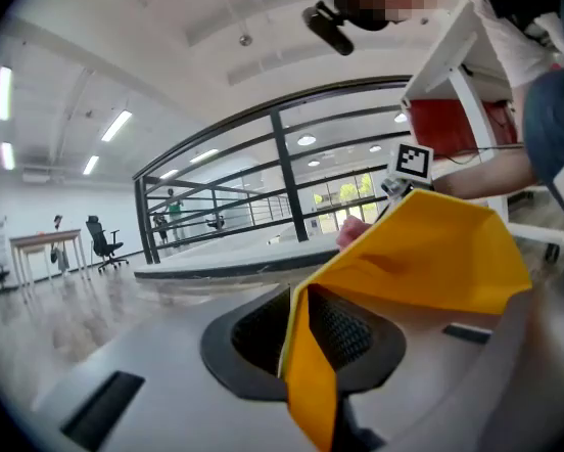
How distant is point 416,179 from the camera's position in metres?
0.168

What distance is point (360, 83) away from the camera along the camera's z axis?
62.7 cm

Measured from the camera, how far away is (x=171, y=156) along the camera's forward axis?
1.069 metres

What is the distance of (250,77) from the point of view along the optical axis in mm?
2644

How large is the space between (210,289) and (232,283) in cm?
12.0

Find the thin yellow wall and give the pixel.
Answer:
[310, 394]

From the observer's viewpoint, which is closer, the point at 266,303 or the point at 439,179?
the point at 266,303

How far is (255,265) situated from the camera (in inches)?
32.84

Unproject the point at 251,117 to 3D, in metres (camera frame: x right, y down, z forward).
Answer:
(-0.211, -0.697, 0.858)

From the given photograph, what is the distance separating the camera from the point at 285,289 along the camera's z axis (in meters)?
0.098

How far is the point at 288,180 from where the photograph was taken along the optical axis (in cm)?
85.2

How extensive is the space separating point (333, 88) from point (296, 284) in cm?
108.3

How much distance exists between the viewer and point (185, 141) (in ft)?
3.242

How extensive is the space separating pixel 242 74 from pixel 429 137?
13.221 feet

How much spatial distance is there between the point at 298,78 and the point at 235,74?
1531 mm

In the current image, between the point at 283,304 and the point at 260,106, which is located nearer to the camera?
the point at 283,304

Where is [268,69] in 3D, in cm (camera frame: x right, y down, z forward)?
(-42.0, -352.1, 249.8)

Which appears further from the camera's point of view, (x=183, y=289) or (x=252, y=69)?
(x=252, y=69)
